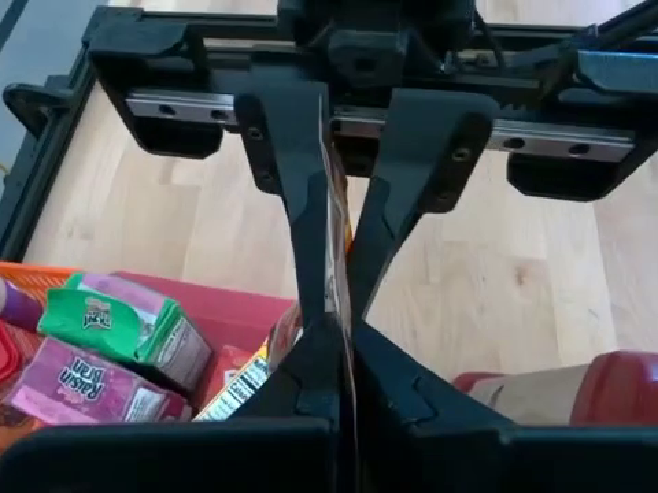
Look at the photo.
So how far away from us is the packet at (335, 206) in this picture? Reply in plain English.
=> The z-distance from the camera to the packet at (335, 206) is 124 millimetres.
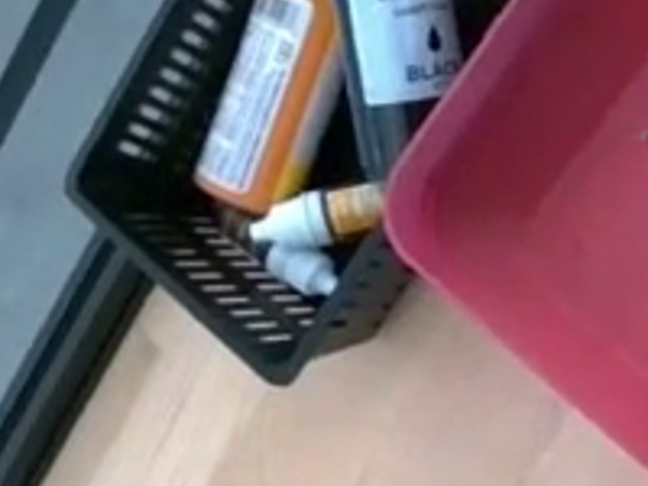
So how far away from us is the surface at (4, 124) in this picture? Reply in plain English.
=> The z-distance from the camera to the surface at (4, 124) is 1736 millimetres.
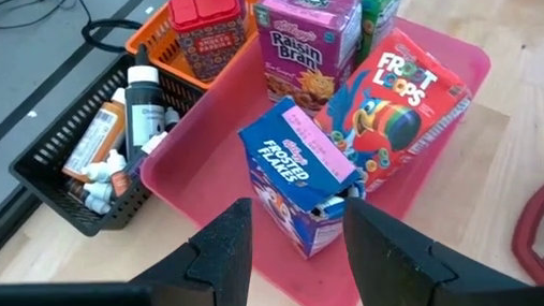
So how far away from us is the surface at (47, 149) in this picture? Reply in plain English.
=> The z-distance from the camera to the surface at (47, 149) is 312 millimetres.
